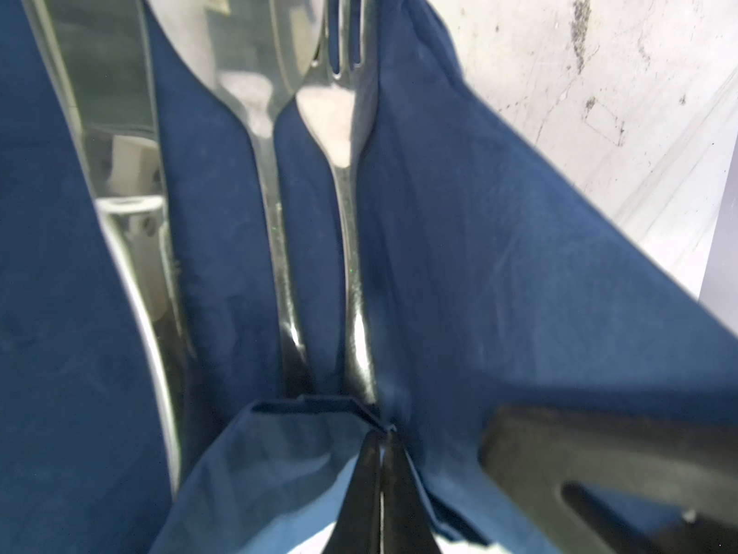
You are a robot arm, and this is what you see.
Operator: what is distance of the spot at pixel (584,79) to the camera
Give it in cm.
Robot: 14.5 cm
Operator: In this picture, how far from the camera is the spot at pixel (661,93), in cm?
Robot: 19.3 cm
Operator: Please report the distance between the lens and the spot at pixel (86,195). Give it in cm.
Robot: 6.4 cm
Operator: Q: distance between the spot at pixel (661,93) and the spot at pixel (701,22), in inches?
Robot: 2.6 in
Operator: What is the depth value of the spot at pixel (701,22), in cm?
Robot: 20.2 cm
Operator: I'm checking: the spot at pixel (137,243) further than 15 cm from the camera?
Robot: no
